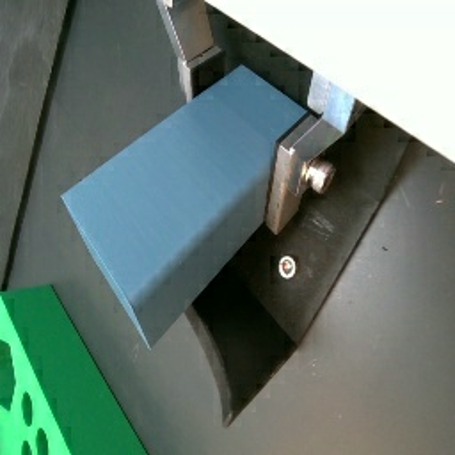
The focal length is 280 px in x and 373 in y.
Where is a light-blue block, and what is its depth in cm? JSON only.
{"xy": [164, 215], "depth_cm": 11.0}
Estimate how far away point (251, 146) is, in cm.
12.9
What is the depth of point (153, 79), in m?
0.226
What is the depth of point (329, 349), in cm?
15.0
